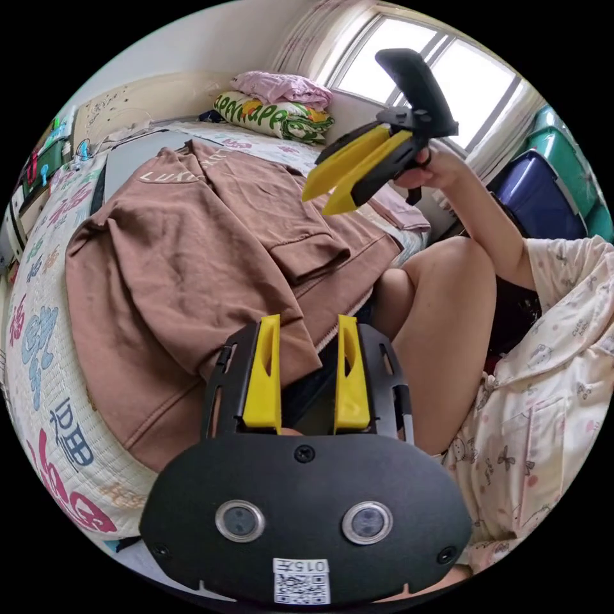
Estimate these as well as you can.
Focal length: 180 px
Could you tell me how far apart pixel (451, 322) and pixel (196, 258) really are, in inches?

Around 15.1 in.

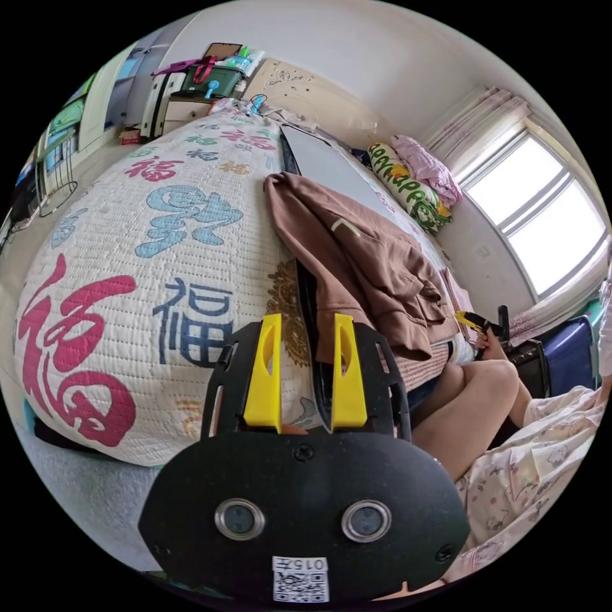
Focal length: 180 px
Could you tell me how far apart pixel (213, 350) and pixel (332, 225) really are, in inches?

Around 11.0 in.

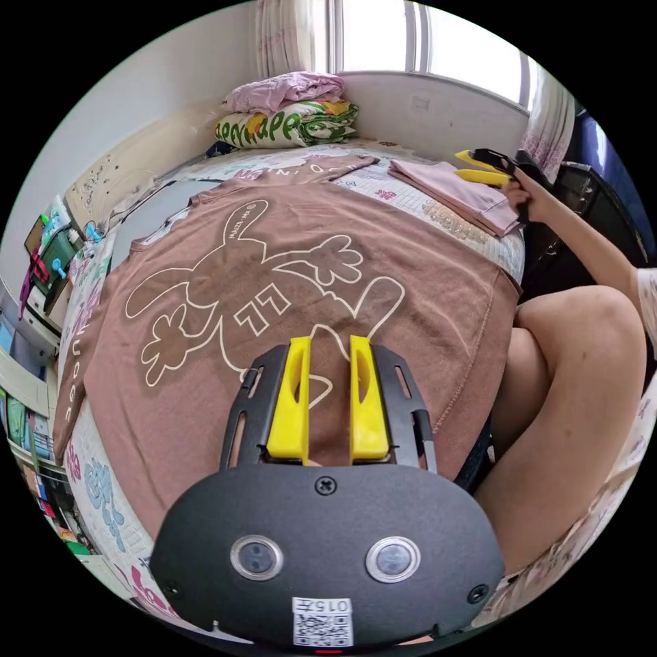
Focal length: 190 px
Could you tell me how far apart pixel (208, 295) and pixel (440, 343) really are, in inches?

Around 12.4 in.

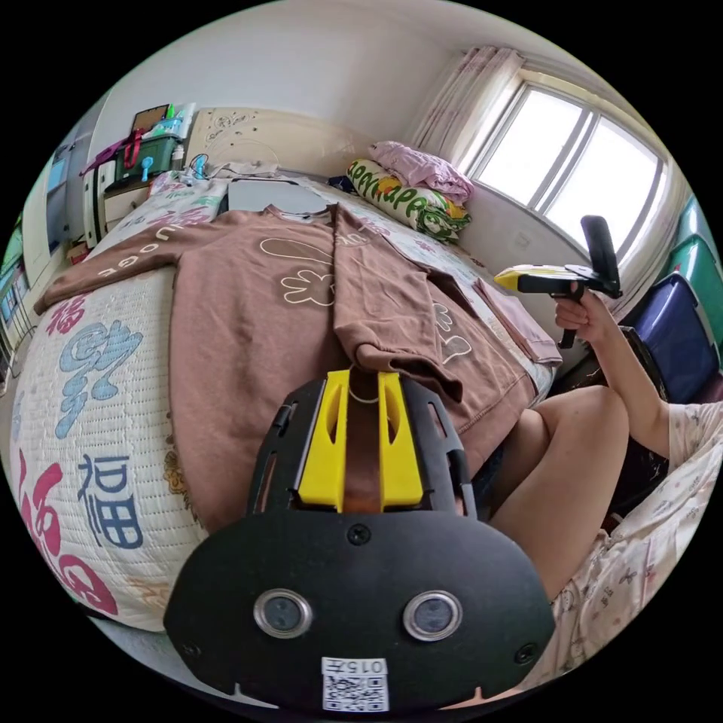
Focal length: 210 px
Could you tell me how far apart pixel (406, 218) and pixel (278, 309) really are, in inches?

Around 55.0 in.

